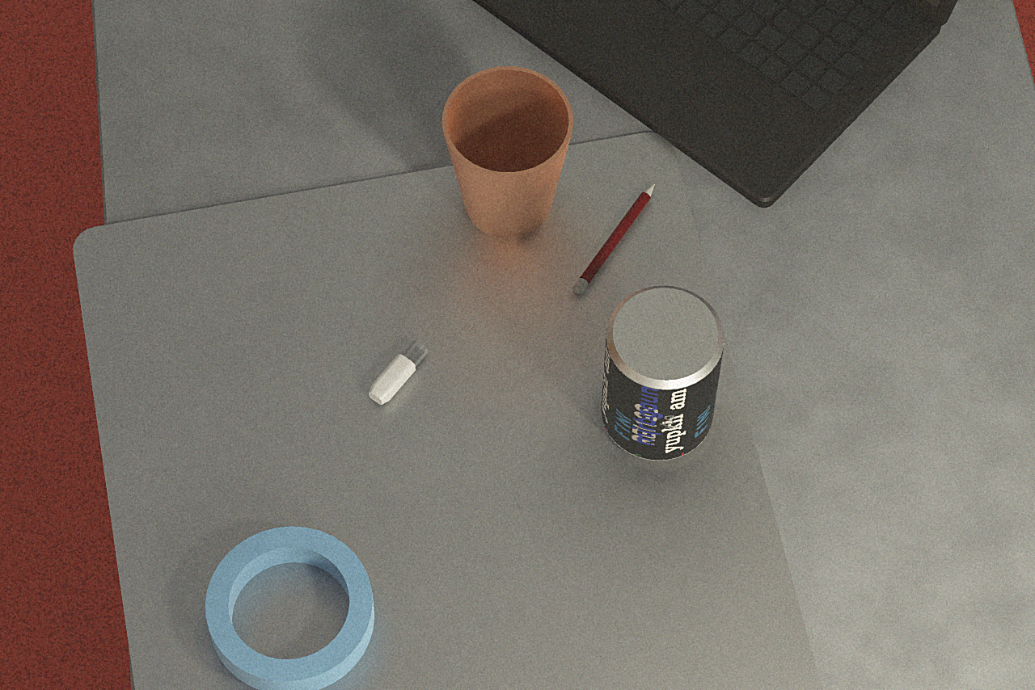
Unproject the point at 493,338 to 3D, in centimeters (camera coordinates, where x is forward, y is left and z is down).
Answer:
(174.1, 1.6, -0.4)

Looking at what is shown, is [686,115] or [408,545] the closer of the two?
[408,545]

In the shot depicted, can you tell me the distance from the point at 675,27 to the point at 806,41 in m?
0.094

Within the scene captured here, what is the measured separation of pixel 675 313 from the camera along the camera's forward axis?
1625 millimetres

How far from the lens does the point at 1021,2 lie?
111.56 inches

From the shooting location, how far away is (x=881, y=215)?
1790 mm

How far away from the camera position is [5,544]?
8.286ft

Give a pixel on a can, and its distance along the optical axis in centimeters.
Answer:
[661,372], 160.5 centimeters

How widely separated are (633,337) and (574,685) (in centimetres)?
22.2

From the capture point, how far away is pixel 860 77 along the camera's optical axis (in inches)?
72.07

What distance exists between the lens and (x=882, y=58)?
1838 mm

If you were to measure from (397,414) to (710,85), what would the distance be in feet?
1.098

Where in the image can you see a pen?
(613, 241)

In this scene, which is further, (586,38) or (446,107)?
(586,38)

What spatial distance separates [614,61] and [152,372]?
1.304ft

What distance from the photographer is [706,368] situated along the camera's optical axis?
160.8 cm

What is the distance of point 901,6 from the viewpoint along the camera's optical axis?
1.858 meters

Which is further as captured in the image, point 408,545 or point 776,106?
point 776,106

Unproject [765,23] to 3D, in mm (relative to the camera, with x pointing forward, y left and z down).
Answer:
(1853, -177, -231)
